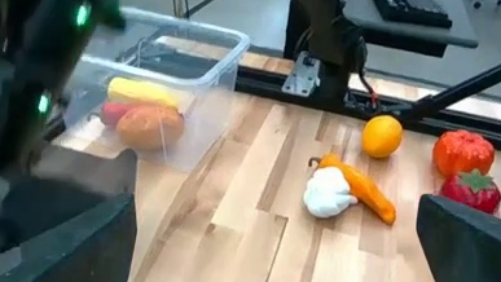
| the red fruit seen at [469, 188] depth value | 50.3cm |
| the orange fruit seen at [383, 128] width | 5.6cm |
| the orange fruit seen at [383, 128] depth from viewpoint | 61.9cm |
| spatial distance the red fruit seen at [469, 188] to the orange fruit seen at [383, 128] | 15.2cm |
